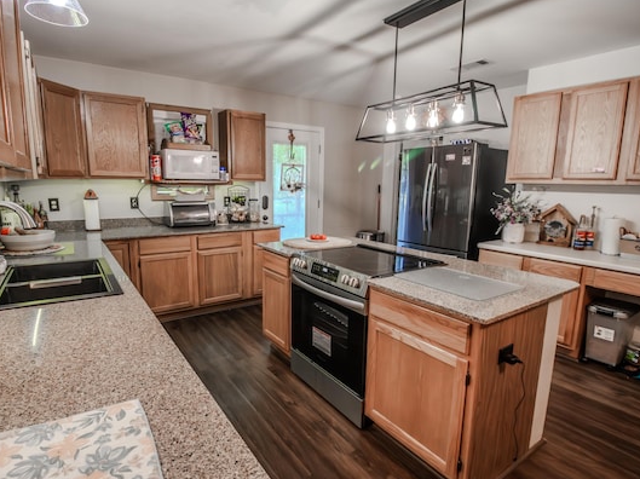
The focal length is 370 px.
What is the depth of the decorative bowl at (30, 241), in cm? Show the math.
Edges: (0, 241), (55, 236)
Physical size ~ 34.9 cm
Size in the image = sqrt((55 - 0)**2 + (241 - 236)**2) = 55 px
Depth = focal length * physical size / size in the image = 370 * 34.9 / 55 = 234.8 cm
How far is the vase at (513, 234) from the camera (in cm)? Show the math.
Edges: (501, 233), (524, 233)
Physical size ~ 21.7 cm
Size in the image = 524 - 501 = 23 px
Depth = focal length * physical size / size in the image = 370 * 21.7 / 23 = 349.1 cm
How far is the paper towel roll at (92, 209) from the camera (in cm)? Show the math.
Edges: (90, 188), (93, 231)
Physical size ~ 40.0 cm
Size in the image = sqrt((93 - 90)**2 + (231 - 188)**2) = 43 px
Depth = focal length * physical size / size in the image = 370 * 40.0 / 43 = 344.2 cm
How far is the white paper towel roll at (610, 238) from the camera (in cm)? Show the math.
Edges: (612, 217), (609, 255)
Physical size ~ 30.9 cm
Size in the image = sqrt((612 - 609)**2 + (255 - 217)**2) = 38 px
Depth = focal length * physical size / size in the image = 370 * 30.9 / 38 = 300.9 cm
